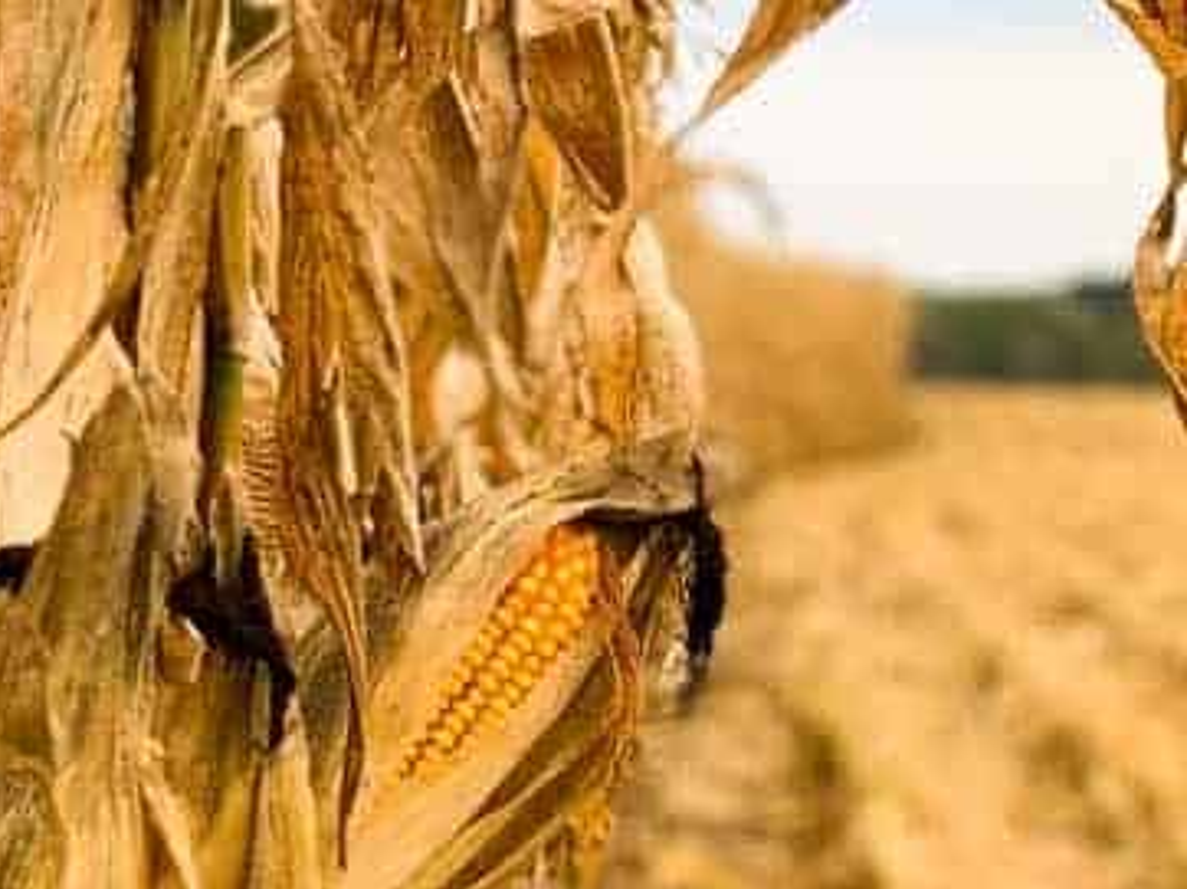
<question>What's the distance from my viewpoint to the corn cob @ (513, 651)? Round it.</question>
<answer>162cm</answer>
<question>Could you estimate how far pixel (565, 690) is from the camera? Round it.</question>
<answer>162cm</answer>
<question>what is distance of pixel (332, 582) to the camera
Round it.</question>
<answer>161cm</answer>
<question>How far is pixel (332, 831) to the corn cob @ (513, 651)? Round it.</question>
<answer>10cm</answer>
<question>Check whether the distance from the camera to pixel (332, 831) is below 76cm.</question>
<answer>no</answer>
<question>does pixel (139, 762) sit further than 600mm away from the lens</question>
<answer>yes</answer>
